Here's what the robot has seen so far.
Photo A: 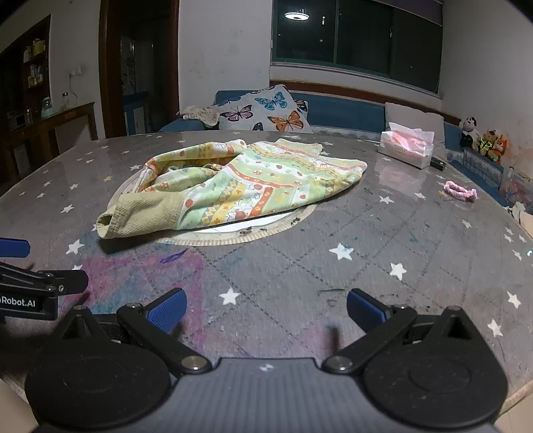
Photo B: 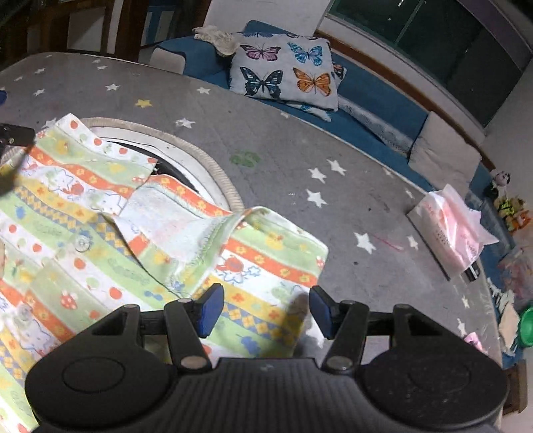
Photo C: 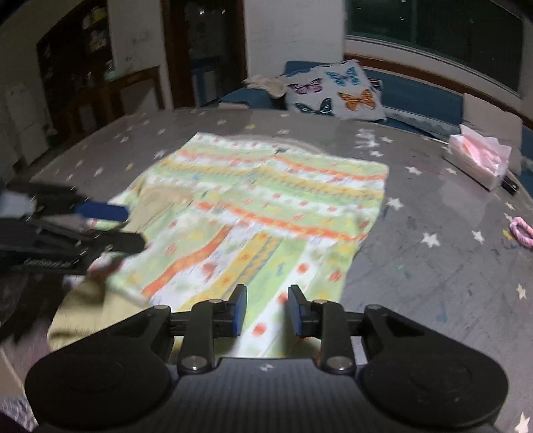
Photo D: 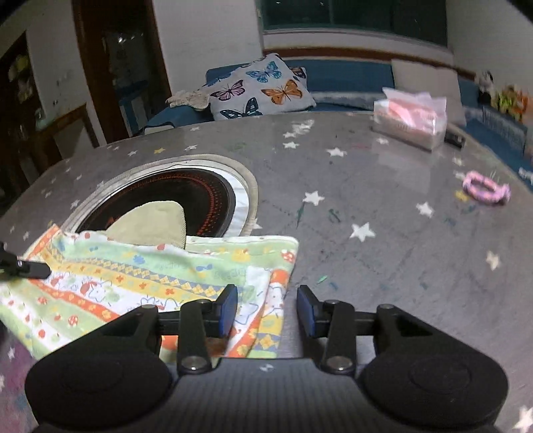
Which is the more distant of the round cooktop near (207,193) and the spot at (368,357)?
round cooktop near (207,193)
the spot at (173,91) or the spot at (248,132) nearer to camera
spot at (248,132)
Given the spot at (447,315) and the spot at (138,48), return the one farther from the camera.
spot at (138,48)
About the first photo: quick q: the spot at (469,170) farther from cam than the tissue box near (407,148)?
Yes.
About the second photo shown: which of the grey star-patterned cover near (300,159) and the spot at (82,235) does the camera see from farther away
grey star-patterned cover near (300,159)
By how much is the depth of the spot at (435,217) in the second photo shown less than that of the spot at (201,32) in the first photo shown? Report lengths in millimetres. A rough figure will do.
1228
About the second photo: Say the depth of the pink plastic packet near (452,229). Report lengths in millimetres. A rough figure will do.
273
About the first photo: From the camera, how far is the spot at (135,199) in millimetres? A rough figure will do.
217
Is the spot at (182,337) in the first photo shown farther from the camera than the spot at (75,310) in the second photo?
Yes.
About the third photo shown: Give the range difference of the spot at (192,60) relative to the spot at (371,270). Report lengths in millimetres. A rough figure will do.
2267
